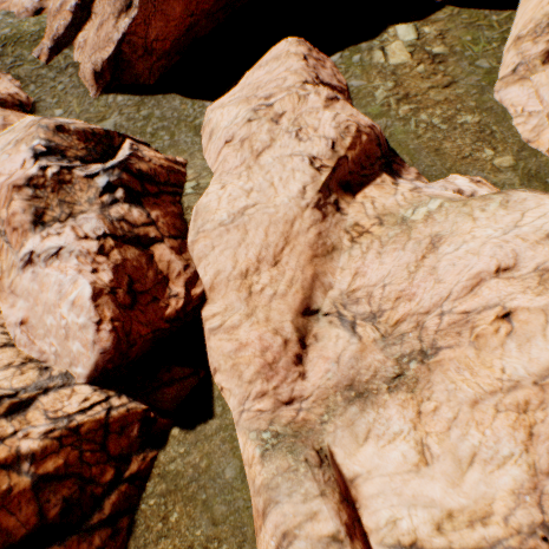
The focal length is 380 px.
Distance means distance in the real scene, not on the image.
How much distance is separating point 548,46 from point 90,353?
29.3m

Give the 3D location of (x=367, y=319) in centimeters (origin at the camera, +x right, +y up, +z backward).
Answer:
(376, -190, -1608)

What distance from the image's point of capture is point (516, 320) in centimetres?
1299

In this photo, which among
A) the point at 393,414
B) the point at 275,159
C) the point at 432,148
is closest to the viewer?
the point at 393,414

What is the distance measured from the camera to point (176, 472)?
1462 cm

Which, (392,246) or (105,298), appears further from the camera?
(392,246)

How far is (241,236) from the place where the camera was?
18125mm

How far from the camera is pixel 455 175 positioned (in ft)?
72.0

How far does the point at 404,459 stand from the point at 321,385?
395 centimetres

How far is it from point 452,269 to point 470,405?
186 inches

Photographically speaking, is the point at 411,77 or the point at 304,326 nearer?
the point at 304,326

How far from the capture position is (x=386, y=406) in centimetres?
1438

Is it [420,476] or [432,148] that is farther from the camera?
[432,148]

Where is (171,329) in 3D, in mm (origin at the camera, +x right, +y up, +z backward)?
(-4824, -2603, -17026)

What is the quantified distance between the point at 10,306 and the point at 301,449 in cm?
1492

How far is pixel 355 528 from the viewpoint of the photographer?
12.3 m

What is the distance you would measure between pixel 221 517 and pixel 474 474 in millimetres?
8866

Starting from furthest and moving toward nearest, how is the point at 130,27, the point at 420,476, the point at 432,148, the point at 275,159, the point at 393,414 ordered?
the point at 130,27
the point at 432,148
the point at 275,159
the point at 393,414
the point at 420,476

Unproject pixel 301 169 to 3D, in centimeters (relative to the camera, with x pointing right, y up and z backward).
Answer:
(123, 516, -1926)

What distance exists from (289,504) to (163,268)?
11.1 m

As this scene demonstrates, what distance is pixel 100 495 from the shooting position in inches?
521

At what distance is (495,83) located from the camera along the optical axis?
25.9 m

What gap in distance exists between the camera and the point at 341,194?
19310mm
